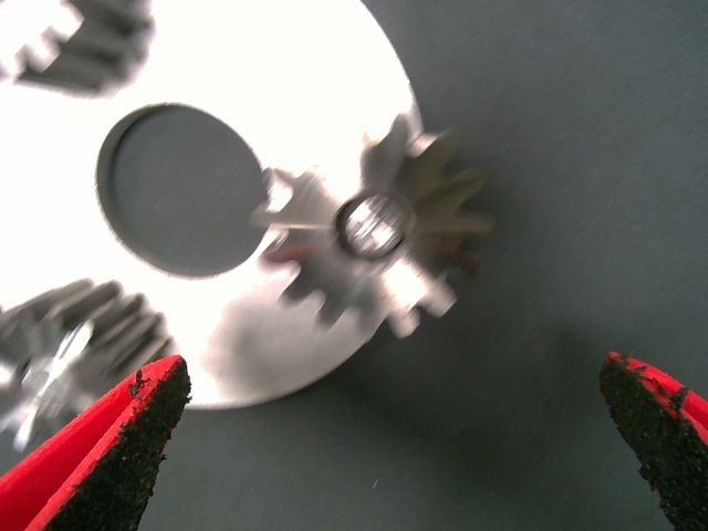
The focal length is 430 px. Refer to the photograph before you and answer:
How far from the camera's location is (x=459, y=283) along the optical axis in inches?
5.28

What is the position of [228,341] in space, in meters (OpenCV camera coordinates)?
(-0.043, 0.026, 0.136)

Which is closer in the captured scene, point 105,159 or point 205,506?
point 105,159

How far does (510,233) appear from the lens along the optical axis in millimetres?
131

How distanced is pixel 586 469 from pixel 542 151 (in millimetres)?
113

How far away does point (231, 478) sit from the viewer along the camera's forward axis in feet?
0.505

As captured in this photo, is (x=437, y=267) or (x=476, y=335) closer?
(x=437, y=267)

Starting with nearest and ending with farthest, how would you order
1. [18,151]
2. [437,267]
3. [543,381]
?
[437,267], [18,151], [543,381]

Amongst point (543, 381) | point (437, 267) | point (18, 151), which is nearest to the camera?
point (437, 267)

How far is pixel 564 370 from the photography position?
14.1cm

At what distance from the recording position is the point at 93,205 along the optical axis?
0.406ft

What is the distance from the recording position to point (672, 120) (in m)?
0.124

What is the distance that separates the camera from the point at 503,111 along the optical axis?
0.401ft

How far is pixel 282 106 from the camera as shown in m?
0.116

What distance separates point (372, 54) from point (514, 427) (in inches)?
5.03

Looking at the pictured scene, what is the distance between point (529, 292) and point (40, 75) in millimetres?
143

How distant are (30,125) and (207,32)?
57 mm

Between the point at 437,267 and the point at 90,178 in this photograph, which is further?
the point at 90,178

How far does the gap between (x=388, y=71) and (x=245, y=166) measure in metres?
0.049

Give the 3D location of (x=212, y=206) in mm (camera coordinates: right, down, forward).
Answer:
(-45, -16, 129)

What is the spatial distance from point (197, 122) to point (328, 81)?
0.131 feet

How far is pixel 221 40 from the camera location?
0.365 ft

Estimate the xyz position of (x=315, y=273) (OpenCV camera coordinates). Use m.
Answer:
(-0.010, 0.003, 0.097)
